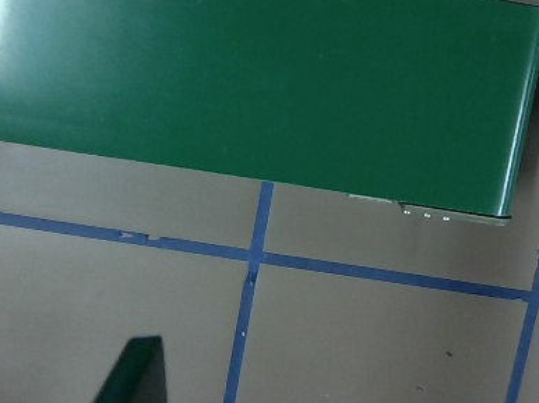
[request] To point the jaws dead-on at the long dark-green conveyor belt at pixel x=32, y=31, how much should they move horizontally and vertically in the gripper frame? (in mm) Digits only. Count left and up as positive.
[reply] 196, 82
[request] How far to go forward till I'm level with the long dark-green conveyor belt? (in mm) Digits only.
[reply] 280
